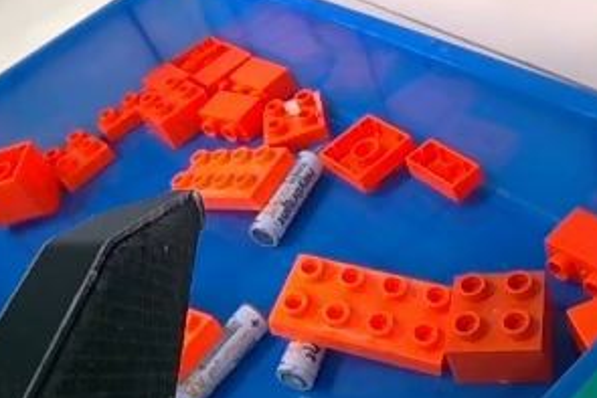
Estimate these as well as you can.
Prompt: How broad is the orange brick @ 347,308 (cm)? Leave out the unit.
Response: 2.9

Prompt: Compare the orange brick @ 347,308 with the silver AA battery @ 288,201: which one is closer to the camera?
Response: orange brick

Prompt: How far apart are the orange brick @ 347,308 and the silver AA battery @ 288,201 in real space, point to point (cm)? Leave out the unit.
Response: 8.0

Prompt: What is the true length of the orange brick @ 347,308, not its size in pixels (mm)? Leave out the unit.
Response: 57

